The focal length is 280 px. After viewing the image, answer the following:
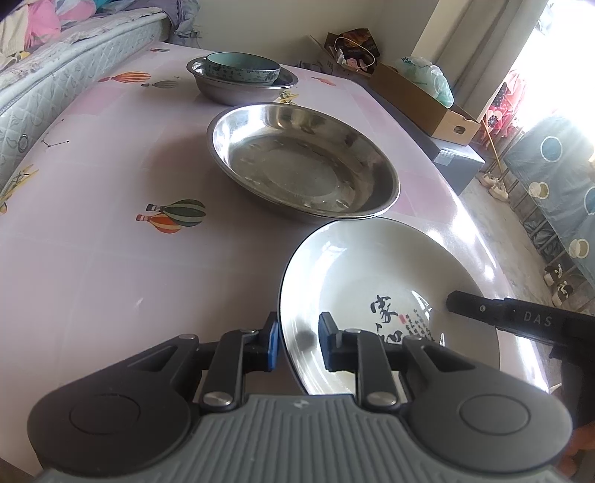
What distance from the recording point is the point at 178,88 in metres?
0.346

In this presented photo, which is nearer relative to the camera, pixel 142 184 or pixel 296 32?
pixel 142 184

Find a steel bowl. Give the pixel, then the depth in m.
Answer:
[230,89], 0.307 m

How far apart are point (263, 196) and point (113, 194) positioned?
135 mm

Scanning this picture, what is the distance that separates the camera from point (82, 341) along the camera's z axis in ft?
0.412

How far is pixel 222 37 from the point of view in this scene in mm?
1377

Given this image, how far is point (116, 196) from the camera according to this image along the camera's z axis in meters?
0.196

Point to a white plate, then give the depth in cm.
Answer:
(372,282), 20.2 cm

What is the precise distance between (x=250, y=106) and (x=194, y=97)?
128 mm

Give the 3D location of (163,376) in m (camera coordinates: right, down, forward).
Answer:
(-0.038, 0.034, 0.064)

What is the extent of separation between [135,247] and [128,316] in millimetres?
55

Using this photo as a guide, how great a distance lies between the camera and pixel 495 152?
1.924m

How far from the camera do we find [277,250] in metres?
0.215

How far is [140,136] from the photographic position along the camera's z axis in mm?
252

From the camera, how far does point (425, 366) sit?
7.2 cm

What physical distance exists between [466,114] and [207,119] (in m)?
1.016

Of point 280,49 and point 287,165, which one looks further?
point 280,49

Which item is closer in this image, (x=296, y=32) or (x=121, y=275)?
(x=121, y=275)

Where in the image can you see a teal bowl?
(242, 67)

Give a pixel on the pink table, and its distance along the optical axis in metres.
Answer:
(112,260), 0.164 metres

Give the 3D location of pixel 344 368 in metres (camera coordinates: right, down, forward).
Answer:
(0.017, 0.045, 0.101)

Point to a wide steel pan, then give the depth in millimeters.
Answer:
(301, 160), 297 millimeters
